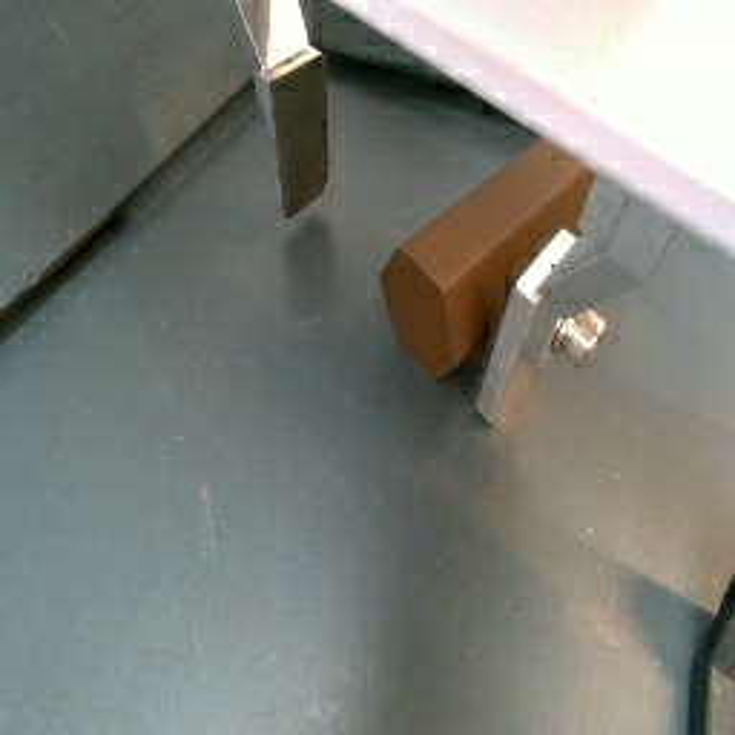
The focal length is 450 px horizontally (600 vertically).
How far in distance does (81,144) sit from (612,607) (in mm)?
202

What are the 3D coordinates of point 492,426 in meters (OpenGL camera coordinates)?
(0.038, -0.012, -0.128)

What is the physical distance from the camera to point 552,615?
10.4cm

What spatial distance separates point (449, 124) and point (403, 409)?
0.123 metres

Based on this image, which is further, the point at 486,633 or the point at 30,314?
the point at 30,314

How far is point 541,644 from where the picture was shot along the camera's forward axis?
10.1cm

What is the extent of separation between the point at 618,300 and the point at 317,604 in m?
0.123

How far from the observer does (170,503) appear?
4.71 inches

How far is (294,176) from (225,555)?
0.330ft

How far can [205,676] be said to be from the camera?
3.91 inches

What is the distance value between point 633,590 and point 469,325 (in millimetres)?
62

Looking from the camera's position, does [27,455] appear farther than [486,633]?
Yes

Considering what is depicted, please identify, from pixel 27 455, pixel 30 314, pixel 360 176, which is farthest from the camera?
pixel 360 176

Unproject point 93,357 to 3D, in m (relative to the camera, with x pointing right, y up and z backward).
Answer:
(-0.086, 0.003, -0.145)

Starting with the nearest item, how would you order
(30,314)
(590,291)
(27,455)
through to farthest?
1. (590,291)
2. (27,455)
3. (30,314)

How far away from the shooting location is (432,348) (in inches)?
5.09

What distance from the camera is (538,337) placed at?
10.8cm

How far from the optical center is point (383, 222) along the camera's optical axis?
174 mm

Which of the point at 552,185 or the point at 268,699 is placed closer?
the point at 268,699

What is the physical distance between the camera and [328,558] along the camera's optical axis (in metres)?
0.112

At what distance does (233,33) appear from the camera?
8.29 inches

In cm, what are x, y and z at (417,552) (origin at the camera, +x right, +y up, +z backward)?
(1.5, -3.4, -11.2)

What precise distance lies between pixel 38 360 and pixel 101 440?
38 millimetres
